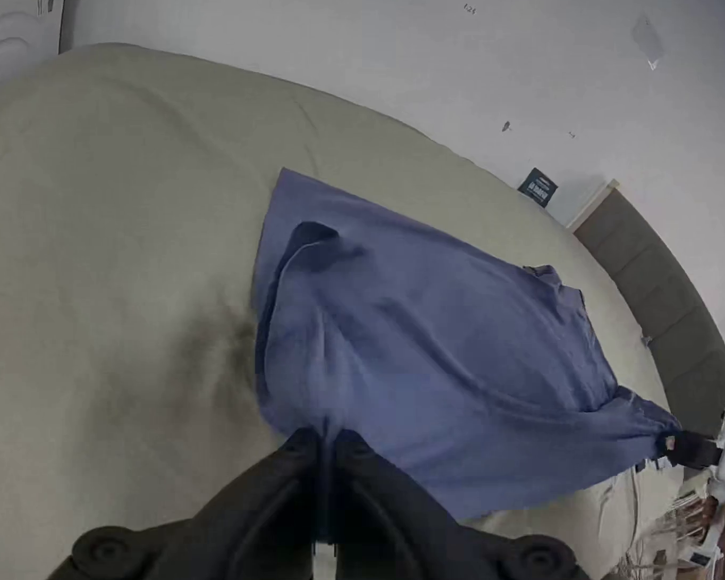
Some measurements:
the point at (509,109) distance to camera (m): 0.88
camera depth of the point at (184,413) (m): 0.15
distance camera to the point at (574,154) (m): 0.98
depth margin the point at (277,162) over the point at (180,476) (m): 0.24
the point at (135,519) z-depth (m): 0.10
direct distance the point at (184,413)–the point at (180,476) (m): 0.04
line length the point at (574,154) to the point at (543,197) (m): 0.24
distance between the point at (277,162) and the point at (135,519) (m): 0.39
